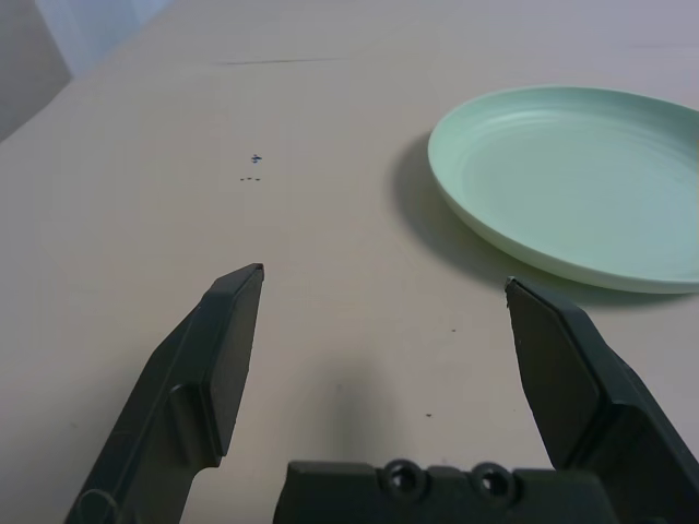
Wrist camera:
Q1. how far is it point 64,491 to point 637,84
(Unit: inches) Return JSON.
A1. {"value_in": 16.7}

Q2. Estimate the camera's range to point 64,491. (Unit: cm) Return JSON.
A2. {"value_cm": 15.5}

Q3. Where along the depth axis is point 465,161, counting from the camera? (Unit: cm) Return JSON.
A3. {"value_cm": 26.6}

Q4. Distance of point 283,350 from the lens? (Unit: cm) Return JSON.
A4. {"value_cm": 19.1}

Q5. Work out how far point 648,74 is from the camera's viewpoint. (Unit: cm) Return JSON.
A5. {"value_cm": 33.1}

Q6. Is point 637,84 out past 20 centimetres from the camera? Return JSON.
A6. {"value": true}

